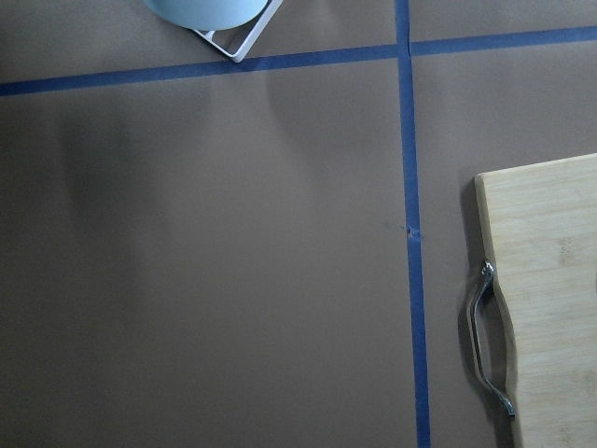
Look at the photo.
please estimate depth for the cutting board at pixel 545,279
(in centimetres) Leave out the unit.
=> 30
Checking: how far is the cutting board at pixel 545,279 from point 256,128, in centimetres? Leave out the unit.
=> 23
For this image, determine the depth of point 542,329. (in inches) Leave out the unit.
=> 12
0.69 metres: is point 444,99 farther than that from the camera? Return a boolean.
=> false
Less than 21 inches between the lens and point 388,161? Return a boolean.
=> true
